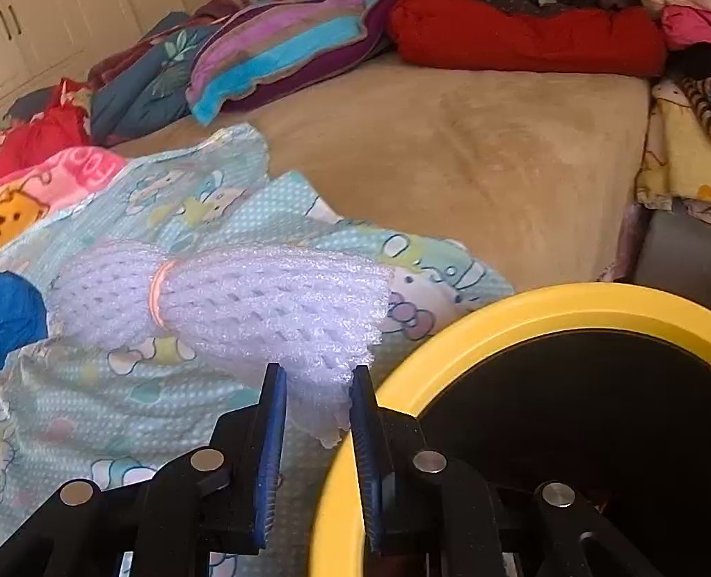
[request] Find the distance between the surface at (339,55) and the camera. I need it in centimeters.
[reply] 71.8 centimeters
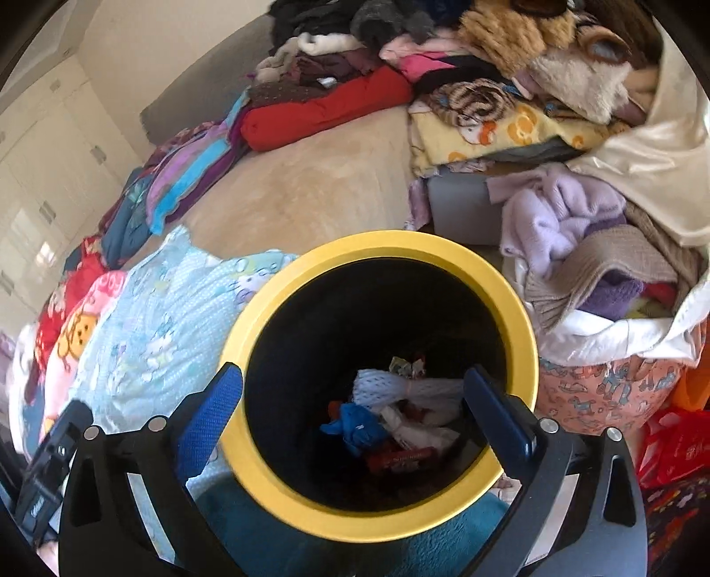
[request] Find the distance between the surface at (129,327) and the camera. I need it in centimeters.
[reply] 40.9 centimeters
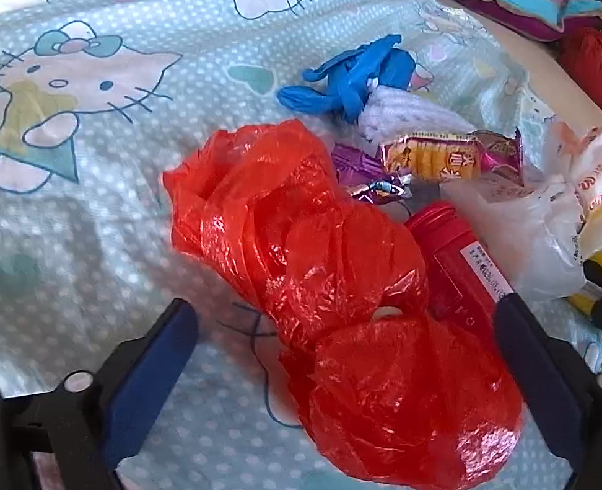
[request] Find the distance between the surface at (155,395) and the camera. I need it in centimeters.
[reply] 8.8 centimeters
